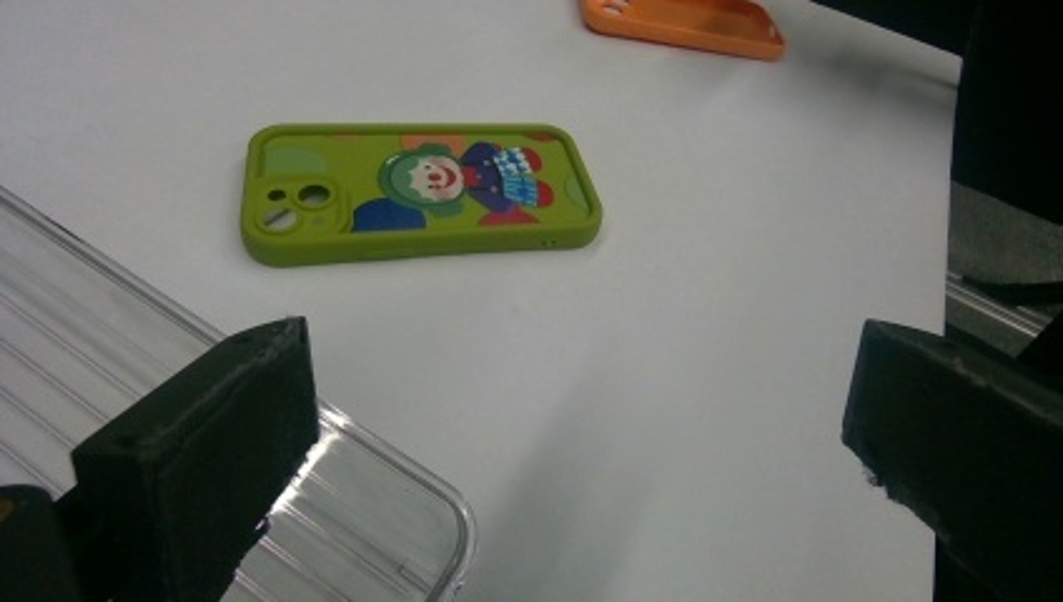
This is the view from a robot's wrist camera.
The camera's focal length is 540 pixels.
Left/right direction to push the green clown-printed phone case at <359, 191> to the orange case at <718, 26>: right.
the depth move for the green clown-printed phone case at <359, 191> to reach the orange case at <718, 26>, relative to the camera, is farther
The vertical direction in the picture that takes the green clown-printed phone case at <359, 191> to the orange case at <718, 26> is up.
